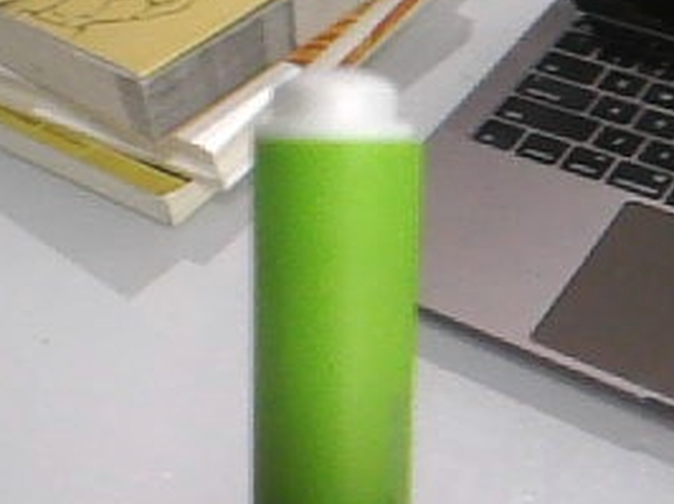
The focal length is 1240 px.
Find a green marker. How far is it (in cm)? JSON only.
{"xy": [335, 160], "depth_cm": 9.7}
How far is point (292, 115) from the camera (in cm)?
9.8
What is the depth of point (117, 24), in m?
0.458
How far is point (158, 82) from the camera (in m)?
0.438
